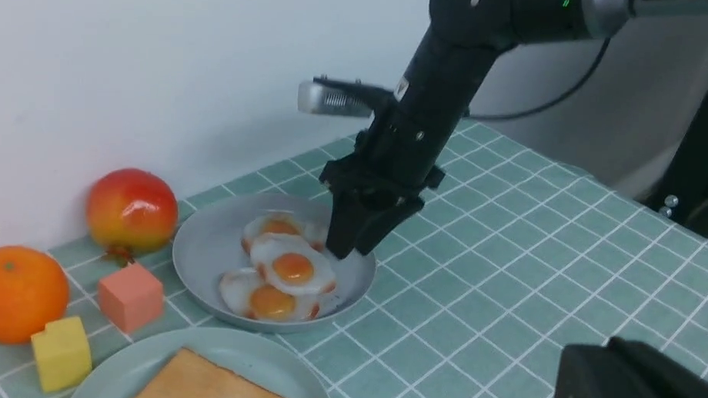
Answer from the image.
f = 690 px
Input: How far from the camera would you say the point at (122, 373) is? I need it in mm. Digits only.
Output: 523
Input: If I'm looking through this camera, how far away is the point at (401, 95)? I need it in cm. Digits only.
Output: 52.7
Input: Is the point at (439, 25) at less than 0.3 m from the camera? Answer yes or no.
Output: No.
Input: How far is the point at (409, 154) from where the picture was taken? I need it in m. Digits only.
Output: 0.534
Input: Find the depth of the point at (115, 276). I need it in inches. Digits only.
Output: 22.3
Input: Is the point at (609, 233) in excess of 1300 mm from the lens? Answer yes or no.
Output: No.
